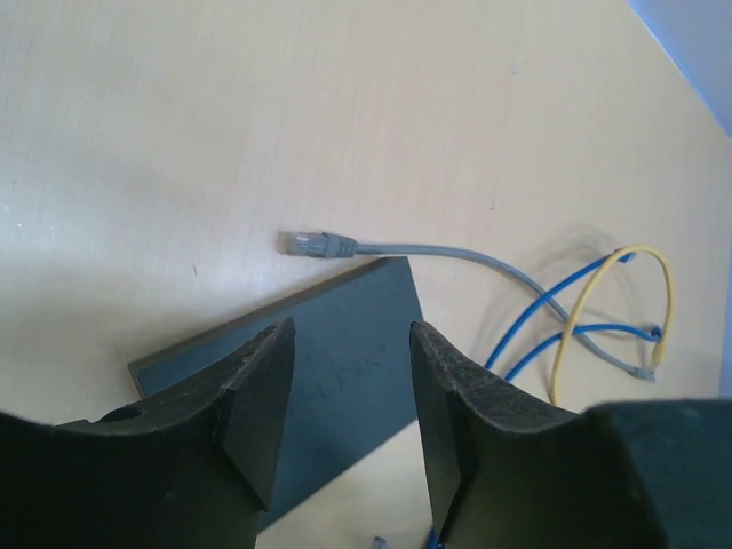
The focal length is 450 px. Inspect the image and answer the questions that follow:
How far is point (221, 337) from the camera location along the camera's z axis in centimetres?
20.4

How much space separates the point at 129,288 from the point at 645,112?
578 mm

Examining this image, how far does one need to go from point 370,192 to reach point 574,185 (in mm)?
248

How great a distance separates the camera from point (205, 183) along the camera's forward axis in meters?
0.22

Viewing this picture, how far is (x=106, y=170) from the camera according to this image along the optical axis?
19.7 cm

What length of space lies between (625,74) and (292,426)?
1.698 feet

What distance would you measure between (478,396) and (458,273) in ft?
0.83

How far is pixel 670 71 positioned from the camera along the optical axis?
570 millimetres

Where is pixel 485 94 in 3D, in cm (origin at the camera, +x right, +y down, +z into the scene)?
(9.1, -14.7, 34.9)

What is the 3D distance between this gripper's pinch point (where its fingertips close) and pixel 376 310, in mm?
107

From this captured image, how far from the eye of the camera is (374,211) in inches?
11.20

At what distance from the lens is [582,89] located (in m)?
0.44

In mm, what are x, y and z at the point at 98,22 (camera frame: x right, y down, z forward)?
(-119, -114, 195)

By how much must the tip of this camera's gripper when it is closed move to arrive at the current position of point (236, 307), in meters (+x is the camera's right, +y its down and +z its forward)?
(-0.063, -0.003, 0.083)

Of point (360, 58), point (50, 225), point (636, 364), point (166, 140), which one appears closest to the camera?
point (50, 225)

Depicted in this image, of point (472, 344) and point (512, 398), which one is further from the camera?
point (472, 344)

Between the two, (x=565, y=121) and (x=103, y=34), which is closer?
(x=103, y=34)

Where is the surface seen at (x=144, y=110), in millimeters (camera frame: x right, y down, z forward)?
(-104, -79, 205)

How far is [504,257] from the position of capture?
36.4cm

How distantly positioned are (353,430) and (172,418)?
0.19 metres

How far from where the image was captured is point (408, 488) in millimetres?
302

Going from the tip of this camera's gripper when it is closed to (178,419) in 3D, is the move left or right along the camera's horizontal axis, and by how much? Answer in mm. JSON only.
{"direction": "left", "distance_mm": 24}

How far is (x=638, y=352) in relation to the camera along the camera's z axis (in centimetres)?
51.3

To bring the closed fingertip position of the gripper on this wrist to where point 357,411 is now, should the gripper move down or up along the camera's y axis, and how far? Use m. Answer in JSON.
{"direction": "down", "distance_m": 0.056}

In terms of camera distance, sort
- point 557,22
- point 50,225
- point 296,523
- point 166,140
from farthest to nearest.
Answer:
point 557,22
point 296,523
point 166,140
point 50,225

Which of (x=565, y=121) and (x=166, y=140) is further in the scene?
(x=565, y=121)

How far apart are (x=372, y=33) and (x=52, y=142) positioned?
0.20 meters
